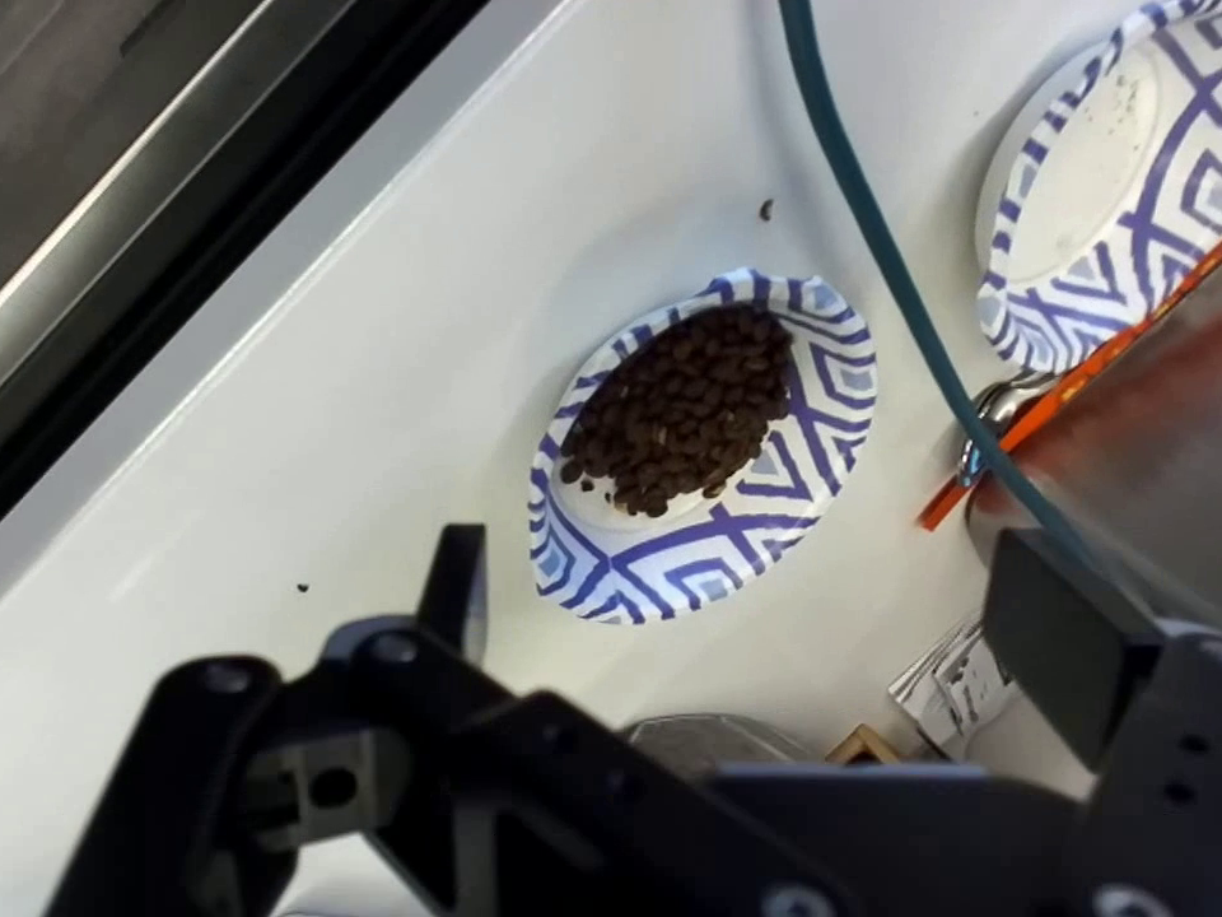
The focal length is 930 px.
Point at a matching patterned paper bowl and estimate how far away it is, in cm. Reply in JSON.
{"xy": [629, 568], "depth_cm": 37.0}
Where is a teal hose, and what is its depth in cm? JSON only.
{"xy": [810, 49], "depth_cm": 27.2}
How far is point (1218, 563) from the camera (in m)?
0.413
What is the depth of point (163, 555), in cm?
29.4
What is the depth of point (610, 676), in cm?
44.6
